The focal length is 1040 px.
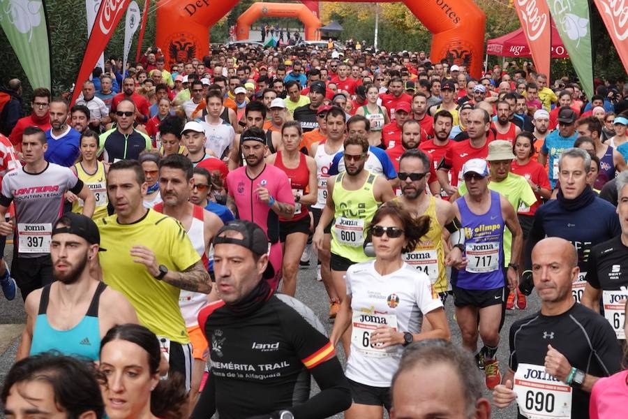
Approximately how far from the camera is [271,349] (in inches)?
155

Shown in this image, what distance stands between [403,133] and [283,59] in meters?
29.8

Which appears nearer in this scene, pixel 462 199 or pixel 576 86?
pixel 462 199

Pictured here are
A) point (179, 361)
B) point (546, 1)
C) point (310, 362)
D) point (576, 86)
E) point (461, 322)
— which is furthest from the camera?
point (576, 86)

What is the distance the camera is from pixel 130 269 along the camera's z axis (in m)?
5.35

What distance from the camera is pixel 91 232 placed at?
4723 mm

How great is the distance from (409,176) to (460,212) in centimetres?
71

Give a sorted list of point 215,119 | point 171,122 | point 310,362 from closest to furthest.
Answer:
point 310,362
point 171,122
point 215,119

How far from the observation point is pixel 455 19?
100 ft

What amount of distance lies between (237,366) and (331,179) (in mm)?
4184

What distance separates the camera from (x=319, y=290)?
10438mm

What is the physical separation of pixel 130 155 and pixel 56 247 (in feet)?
20.2

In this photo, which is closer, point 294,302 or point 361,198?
point 294,302

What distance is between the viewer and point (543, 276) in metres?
4.69

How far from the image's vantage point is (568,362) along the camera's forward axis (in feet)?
14.8

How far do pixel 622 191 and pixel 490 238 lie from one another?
1.83m

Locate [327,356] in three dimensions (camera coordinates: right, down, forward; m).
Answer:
(0.05, 0.56, 3.94)

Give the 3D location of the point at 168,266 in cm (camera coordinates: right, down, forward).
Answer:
(-76, 30, 544)

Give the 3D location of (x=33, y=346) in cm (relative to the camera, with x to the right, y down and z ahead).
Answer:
(-120, 59, 444)

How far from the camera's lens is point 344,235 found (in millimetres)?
7742

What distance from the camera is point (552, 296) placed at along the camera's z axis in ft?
15.2

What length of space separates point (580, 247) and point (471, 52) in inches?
988

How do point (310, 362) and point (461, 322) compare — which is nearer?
point (310, 362)
